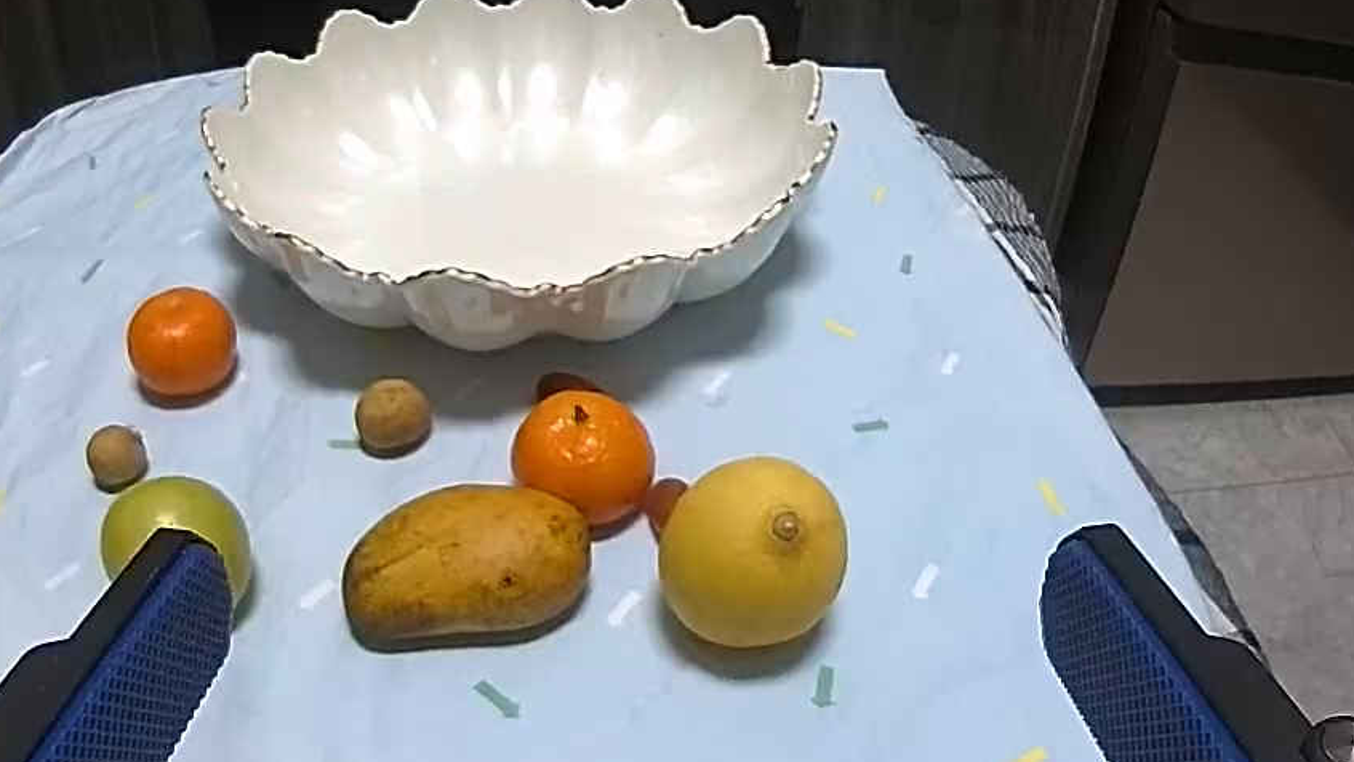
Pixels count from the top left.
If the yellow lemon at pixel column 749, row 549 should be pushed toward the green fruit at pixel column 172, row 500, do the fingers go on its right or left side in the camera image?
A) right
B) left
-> A
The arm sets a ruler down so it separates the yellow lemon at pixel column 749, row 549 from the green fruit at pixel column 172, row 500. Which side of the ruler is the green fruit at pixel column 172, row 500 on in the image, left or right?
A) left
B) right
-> A
